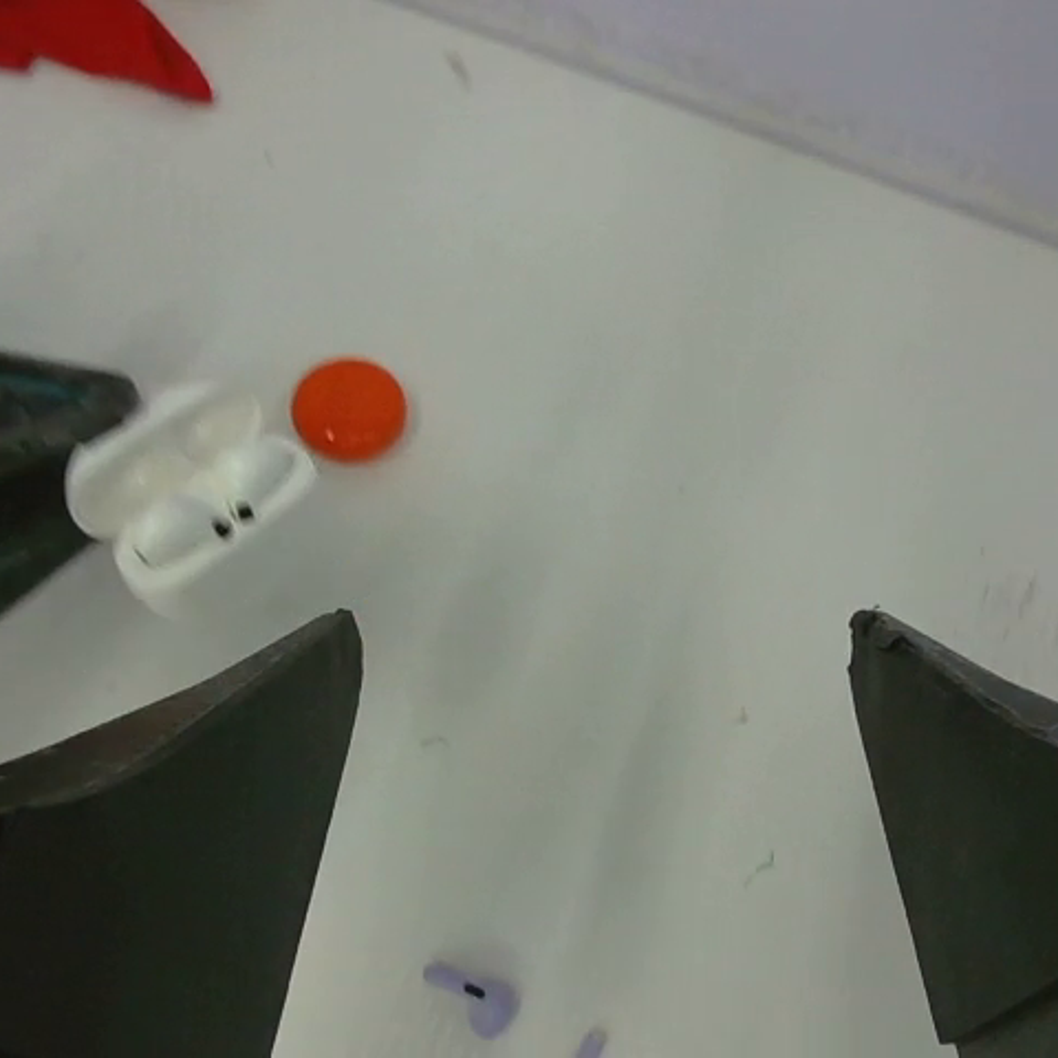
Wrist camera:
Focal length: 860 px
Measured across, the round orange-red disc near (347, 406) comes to 4.8 centimeters.
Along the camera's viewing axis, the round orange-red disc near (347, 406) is 36.9 centimeters out.
